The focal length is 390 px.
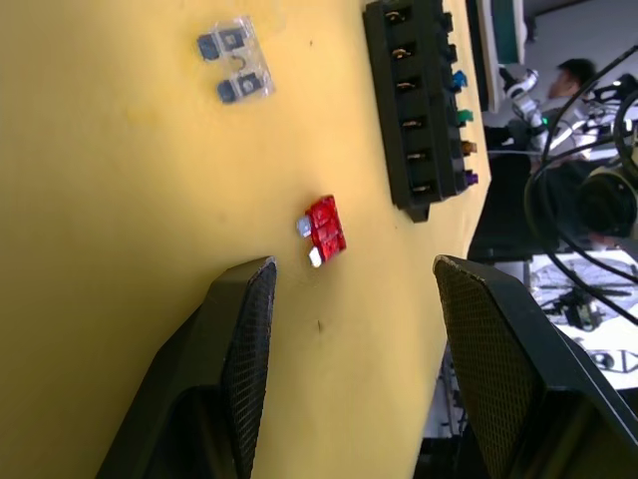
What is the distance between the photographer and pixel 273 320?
0.100 meters

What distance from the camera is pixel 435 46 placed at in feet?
0.570

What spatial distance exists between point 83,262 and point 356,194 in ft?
0.348

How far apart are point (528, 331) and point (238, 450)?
5.1 centimetres

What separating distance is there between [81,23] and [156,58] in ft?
0.048

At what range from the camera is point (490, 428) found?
0.069 m

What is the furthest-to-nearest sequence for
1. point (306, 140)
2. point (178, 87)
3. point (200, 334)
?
1. point (306, 140)
2. point (178, 87)
3. point (200, 334)

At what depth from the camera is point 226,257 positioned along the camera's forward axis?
0.297 ft

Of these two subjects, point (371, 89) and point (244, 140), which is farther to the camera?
point (371, 89)

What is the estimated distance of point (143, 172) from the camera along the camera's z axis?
0.246 ft

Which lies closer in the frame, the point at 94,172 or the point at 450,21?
the point at 94,172

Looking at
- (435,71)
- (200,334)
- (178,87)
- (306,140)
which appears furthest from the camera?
(435,71)

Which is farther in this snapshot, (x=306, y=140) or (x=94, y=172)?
(x=306, y=140)

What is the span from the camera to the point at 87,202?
0.217 ft

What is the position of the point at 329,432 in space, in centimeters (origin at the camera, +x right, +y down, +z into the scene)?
(0.4, 5.8, 11.4)

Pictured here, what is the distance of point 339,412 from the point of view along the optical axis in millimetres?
121

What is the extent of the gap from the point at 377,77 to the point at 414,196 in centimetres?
5.8

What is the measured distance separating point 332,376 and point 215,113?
0.079 m

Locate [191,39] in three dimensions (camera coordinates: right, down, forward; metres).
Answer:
(-0.028, -0.044, 0.088)

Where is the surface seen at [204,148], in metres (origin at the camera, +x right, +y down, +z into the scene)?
(-0.025, -0.020, 0.089)

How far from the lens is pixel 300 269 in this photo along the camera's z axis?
0.371 ft

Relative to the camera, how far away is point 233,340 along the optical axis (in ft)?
0.201
